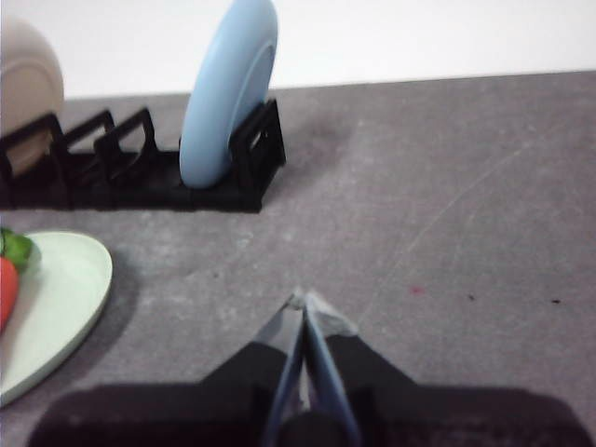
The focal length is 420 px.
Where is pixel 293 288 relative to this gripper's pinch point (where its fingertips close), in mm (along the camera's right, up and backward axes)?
(-9, -25, -186)

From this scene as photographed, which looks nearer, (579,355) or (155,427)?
(155,427)

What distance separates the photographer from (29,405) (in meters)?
0.260

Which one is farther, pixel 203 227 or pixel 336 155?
pixel 336 155

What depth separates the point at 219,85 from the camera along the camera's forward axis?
0.331 metres

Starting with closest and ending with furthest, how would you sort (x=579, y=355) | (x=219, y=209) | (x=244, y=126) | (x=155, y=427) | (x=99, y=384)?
(x=155, y=427) → (x=579, y=355) → (x=99, y=384) → (x=244, y=126) → (x=219, y=209)

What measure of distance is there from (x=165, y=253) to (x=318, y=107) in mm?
377

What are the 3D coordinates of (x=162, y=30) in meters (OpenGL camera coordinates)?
(-0.254, 0.341, -0.750)

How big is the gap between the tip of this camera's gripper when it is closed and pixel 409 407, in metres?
0.080

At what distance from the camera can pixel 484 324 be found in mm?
271

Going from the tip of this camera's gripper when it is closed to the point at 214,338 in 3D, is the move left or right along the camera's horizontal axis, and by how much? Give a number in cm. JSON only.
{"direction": "left", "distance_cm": 6.2}

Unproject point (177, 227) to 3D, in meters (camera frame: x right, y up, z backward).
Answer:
(-0.126, -0.005, -0.413)

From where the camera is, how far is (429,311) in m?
0.285

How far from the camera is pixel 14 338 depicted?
1.008 ft

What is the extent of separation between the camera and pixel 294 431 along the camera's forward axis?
90 mm

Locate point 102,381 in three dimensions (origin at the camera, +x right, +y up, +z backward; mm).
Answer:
(-129, -102, -270)

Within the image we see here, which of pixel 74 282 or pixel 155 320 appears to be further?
pixel 74 282

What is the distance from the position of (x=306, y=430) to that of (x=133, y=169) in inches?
18.36

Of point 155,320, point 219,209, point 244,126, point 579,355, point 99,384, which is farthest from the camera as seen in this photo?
point 219,209

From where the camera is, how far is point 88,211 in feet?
1.516

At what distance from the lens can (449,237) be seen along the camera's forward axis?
1.143 ft

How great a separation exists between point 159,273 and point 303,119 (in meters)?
0.350

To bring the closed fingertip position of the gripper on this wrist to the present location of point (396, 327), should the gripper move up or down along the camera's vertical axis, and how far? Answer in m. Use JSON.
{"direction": "down", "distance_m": 0.044}

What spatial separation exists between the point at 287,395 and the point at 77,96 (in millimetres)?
938

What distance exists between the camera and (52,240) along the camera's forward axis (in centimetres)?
38.0

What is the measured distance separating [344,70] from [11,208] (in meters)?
0.532

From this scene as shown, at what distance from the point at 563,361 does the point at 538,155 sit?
0.886 feet
